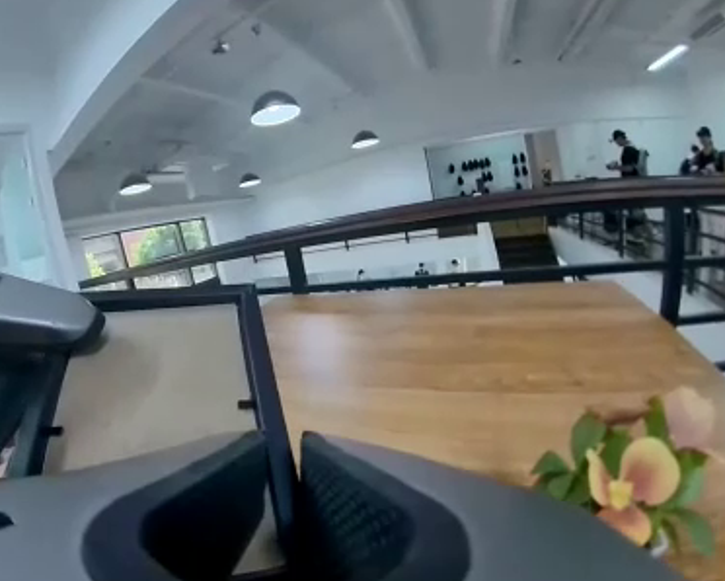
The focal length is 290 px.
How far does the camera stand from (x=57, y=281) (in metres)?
1.461

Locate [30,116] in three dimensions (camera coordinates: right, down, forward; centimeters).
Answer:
(-240.5, -139.8, 112.6)

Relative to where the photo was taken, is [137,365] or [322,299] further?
[322,299]

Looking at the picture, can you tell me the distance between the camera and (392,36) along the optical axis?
3306 mm

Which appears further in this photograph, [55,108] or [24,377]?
[55,108]

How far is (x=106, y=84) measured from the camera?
3.495ft

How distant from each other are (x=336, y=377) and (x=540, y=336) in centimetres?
35.0

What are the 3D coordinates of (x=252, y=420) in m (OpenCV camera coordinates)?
(-0.045, 0.057, 0.114)

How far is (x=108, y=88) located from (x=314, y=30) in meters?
2.757

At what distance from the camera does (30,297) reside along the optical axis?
74 millimetres

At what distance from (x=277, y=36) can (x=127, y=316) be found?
391.6cm

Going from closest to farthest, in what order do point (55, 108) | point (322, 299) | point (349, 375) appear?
point (349, 375) → point (322, 299) → point (55, 108)

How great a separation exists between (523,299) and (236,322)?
2.183ft

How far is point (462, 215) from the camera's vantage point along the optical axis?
0.836 metres

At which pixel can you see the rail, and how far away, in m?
(264, 383), 0.120 m

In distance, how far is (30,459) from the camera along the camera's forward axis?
0.065m

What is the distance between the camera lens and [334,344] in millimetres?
568

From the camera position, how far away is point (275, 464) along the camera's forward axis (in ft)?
0.330
